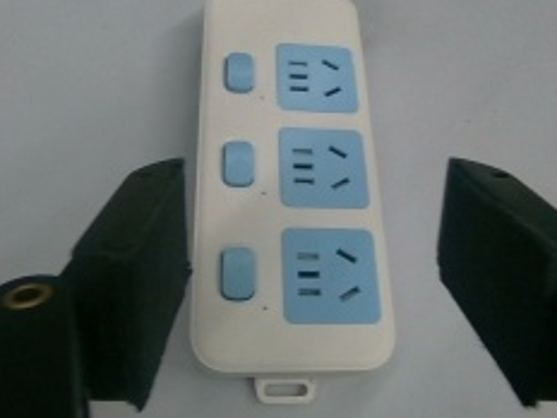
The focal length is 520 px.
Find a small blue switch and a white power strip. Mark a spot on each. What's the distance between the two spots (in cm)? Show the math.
Small blue switch: pixel (238, 255), depth: about 18.7 cm
White power strip: pixel (291, 301), depth: about 18.4 cm
Gap in the image plane: about 2.4 cm
Depth gap = 18.7 - 18.4 = 0.3 cm
Distance = sqrt(gap in the image plane^2 + depth gap^2) = sqrt(2.4^2 + 0.3^2) = 2.4 cm
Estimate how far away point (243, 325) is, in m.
0.179
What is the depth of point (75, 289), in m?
0.071
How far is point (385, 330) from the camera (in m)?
0.184
